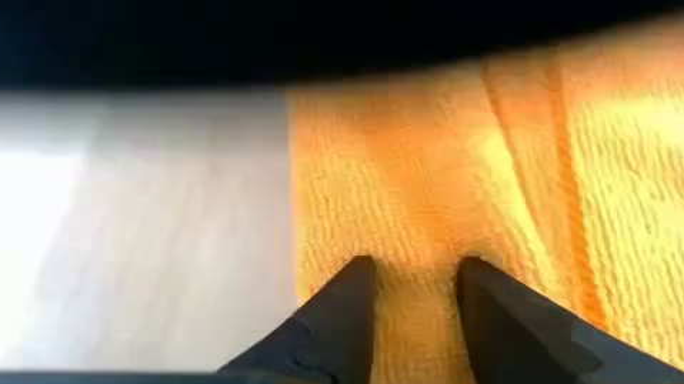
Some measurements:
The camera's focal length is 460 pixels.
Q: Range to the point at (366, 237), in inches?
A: 4.7 in.
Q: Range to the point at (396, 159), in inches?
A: 5.0 in.
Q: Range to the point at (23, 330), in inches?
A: 4.9 in.
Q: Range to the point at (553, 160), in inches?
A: 4.8 in.
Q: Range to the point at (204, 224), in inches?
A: 5.1 in.
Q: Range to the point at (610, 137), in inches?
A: 4.8 in.
